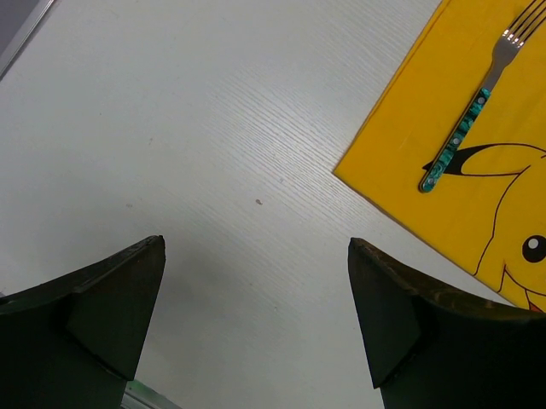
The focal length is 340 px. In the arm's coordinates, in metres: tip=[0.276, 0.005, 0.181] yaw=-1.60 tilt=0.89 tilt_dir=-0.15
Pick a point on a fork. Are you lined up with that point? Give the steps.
Fork: at (518, 33)
Where the gripper would land if lowered vertically: (237, 224)
Error right in the picture ~ 0.275 m
Error up in the picture ~ 0.187 m
Picture right, in the arm's axes = (cos(yaw), sin(yaw)) = (cos(-1.60), sin(-1.60)) = (-0.029, -1.000)
Picture up, in the arm's axes = (-sin(yaw), cos(yaw)) = (1.000, -0.029)
Move = error right * picture right + error up * picture up = 0.275 * (-0.029, -1.000) + 0.187 * (1.000, -0.029) = (0.179, -0.280) m
New position = tip + move = (0.276, 0.005) + (0.179, -0.280) = (0.455, -0.275) m
Length of the move = sqrt(0.179**2 + (-0.280)**2) = 0.332 m
Lined up (within 0.02 m)? 0.332 >= 0.02, so no
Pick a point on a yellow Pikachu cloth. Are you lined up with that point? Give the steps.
Yellow Pikachu cloth: at (482, 217)
Where the gripper would land if lowered vertically: (237, 224)
Error right in the picture ~ 0.246 m
Error up in the picture ~ 0.005 m
Picture right, in the arm's axes = (cos(yaw), sin(yaw)) = (cos(-1.60), sin(-1.60)) = (-0.029, -1.000)
Picture up, in the arm's axes = (-sin(yaw), cos(yaw)) = (1.000, -0.029)
Move = error right * picture right + error up * picture up = 0.246 * (-0.029, -1.000) + 0.005 * (1.000, -0.029) = (-0.002, -0.246) m
New position = tip + move = (0.276, 0.005) + (-0.002, -0.246) = (0.274, -0.241) m
Length of the move = sqrt((-0.002)**2 + (-0.246)**2) = 0.246 m
Lined up (within 0.02 m)? 0.246 >= 0.02, so no
